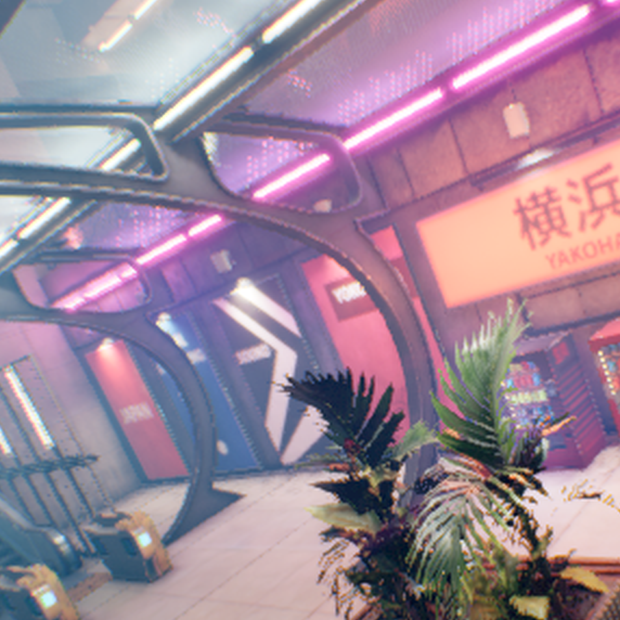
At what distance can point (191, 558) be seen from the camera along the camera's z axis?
556 inches

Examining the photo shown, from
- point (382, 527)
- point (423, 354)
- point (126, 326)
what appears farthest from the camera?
point (126, 326)

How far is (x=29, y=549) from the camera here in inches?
709

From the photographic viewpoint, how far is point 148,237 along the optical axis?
18.5 metres

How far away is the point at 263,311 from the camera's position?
16.0 m

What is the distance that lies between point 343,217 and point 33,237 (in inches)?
222

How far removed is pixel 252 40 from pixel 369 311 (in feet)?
21.3

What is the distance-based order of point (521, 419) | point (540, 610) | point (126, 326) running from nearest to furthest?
point (540, 610) → point (521, 419) → point (126, 326)

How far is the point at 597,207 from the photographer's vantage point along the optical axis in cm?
960

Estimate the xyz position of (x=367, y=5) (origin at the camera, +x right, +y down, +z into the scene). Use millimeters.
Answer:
(628, -2789, 6989)

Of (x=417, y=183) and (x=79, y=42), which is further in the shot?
(x=79, y=42)

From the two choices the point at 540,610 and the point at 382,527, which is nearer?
the point at 540,610

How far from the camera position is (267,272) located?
15690 mm

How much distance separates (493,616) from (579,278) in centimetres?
679

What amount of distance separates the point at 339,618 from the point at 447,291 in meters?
5.78

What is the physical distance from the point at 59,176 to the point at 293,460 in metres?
10.1

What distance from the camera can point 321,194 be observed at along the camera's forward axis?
45.1ft

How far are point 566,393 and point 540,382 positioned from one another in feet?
1.52

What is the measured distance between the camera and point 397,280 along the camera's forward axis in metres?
11.7

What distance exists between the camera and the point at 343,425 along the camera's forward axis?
22.2ft

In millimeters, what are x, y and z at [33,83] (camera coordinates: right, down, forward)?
(-8351, -6901, 25515)

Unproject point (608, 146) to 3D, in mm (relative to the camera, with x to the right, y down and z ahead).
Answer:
(4105, -2212, 9271)
